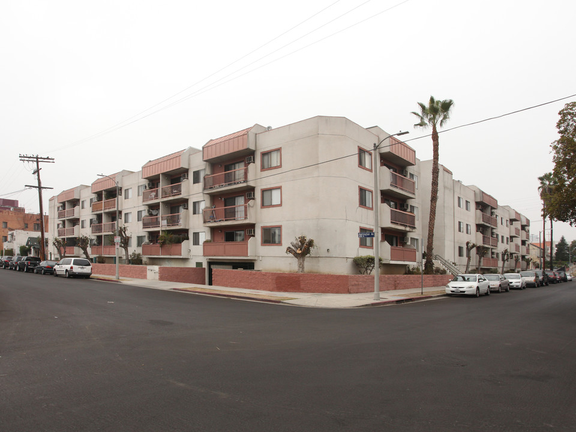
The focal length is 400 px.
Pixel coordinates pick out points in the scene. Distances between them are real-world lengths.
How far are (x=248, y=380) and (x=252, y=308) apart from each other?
9795 millimetres

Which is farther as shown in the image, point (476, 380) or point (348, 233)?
point (348, 233)

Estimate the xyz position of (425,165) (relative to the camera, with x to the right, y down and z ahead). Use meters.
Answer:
(13.53, -5.00, 39.92)

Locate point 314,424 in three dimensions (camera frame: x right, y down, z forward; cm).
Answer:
(30, 232, 448)

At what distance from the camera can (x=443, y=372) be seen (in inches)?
268

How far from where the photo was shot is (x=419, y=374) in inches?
260

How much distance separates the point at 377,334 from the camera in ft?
33.6

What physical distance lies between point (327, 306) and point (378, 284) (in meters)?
3.84

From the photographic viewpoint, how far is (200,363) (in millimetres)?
7035

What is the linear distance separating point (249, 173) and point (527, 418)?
24786 millimetres

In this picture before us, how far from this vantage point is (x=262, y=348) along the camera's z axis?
8323mm

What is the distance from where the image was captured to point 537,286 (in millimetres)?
40582

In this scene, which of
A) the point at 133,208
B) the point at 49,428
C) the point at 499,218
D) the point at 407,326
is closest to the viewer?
the point at 49,428

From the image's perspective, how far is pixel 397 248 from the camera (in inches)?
1157

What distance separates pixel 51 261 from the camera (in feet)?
130

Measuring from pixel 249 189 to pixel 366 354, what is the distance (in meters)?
22.2

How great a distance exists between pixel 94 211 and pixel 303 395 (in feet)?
157

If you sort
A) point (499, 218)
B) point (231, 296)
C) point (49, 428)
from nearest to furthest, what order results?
1. point (49, 428)
2. point (231, 296)
3. point (499, 218)

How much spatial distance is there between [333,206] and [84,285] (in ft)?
54.0

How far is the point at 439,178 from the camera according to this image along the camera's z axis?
129ft

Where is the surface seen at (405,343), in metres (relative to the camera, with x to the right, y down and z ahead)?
(2.63, 2.87, 9.11)

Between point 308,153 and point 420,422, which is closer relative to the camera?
point 420,422

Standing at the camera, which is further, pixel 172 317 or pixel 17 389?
pixel 172 317
